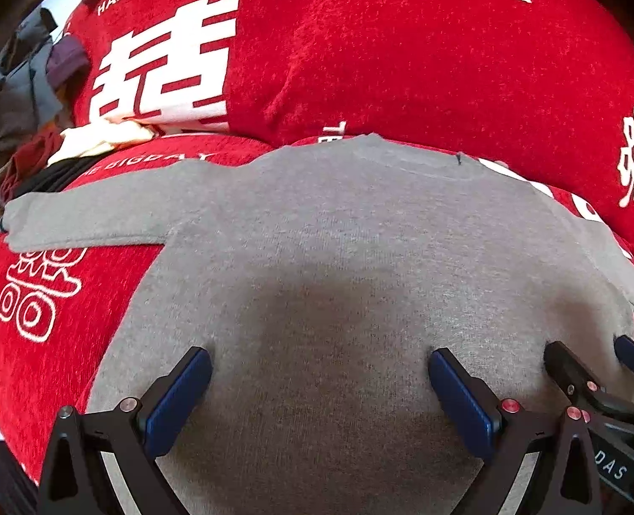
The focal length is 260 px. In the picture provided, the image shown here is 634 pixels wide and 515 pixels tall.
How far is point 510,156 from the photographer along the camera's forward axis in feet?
0.891

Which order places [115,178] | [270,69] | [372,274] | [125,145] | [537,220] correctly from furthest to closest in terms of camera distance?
[125,145]
[270,69]
[115,178]
[537,220]
[372,274]

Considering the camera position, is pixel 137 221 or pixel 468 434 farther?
pixel 137 221

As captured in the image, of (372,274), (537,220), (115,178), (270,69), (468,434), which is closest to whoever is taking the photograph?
(468,434)

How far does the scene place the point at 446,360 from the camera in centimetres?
8.7

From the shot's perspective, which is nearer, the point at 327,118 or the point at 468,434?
the point at 468,434

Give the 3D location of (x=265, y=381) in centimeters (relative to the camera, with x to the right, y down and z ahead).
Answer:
(-2.2, 5.2, 9.9)

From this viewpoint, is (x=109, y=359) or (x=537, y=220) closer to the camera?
(x=109, y=359)

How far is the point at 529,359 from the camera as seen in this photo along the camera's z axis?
0.097 m

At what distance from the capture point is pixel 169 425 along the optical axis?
0.204ft

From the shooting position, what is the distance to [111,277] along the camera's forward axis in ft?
0.549

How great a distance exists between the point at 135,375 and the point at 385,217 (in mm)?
180

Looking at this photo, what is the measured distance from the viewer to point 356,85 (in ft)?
0.910

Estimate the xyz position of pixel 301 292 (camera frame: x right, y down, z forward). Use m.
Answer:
(-0.008, 0.018, 0.133)

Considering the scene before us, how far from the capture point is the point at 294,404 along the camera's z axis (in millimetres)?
92

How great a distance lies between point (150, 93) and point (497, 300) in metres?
0.532

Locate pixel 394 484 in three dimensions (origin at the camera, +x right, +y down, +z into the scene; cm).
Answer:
(2.9, 8.5, 6.6)

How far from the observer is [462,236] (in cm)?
16.4

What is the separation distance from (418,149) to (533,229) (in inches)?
6.89

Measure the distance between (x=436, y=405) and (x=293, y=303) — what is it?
3.30 inches

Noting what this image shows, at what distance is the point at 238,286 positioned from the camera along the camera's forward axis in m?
0.137

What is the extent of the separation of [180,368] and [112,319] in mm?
118

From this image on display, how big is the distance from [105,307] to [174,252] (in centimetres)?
8.1
